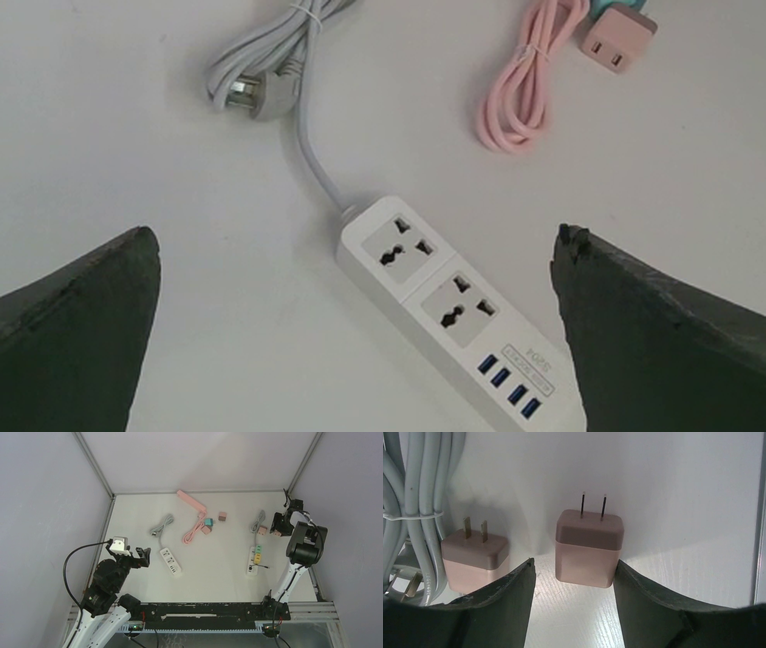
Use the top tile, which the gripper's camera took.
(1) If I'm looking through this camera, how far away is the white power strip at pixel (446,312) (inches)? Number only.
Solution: 15.0
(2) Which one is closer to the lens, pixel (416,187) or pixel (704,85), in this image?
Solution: pixel (416,187)
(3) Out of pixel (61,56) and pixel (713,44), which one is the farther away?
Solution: pixel (713,44)
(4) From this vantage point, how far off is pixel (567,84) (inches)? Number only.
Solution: 19.9
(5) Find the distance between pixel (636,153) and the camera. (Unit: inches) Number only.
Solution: 19.1
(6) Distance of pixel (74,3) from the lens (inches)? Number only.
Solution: 18.8
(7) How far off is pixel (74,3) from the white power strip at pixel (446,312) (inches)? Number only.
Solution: 14.0
